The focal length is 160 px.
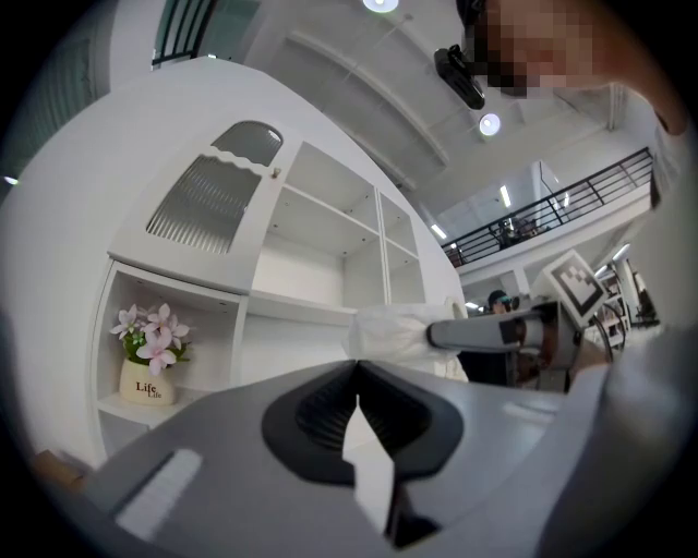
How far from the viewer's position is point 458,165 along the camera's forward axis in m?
3.955

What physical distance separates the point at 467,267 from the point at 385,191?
11.883 ft

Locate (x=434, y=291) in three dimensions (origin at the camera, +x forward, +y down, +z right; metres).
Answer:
(1.403, 0.122, 0.754)

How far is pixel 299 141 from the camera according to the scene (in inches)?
19.55

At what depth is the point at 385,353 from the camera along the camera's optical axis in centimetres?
13.9

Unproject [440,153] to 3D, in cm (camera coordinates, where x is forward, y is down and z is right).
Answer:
(393.4, -381.3, 268.3)

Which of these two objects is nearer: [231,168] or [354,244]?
[231,168]

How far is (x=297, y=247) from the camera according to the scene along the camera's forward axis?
0.659 meters

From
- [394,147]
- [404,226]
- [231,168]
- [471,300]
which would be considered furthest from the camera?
[471,300]

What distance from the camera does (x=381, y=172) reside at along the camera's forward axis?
1.577m

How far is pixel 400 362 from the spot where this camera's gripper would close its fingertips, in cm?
5.2

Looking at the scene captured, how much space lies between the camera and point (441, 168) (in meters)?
4.380

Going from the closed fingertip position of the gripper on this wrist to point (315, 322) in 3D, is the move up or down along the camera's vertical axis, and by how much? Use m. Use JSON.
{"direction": "down", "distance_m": 0.103}

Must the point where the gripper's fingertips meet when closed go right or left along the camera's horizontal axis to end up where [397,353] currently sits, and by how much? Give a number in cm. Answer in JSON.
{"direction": "right", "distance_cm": 3.3}

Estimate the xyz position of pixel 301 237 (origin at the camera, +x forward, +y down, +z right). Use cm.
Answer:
(63.0, -16.4, -20.0)

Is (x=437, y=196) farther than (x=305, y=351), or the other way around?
(x=437, y=196)

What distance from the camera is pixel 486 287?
4013 mm

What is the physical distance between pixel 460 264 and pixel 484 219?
279.7cm

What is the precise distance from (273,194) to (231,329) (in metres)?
0.398

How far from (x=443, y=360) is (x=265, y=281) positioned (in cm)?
56.5

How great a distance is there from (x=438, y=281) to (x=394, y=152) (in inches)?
182.41

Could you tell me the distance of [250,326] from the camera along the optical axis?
456 millimetres

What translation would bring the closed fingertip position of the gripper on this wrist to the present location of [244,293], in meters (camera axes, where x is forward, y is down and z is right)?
(0.170, -0.024, -0.211)

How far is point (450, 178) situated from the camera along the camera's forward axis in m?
4.382

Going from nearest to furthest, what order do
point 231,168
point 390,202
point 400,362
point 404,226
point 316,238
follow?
point 400,362 < point 231,168 < point 316,238 < point 390,202 < point 404,226

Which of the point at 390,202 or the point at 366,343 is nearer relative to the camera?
the point at 366,343

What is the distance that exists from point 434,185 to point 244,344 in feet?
21.092
